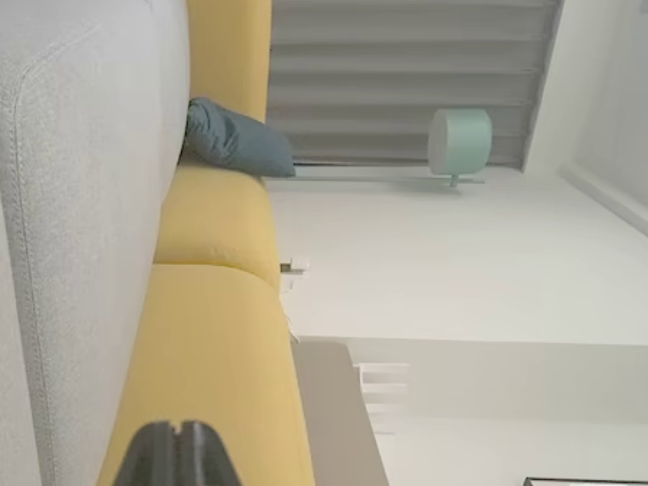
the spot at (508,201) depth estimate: 3.4 m
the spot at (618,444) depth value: 2.2 m
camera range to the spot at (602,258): 2.9 m
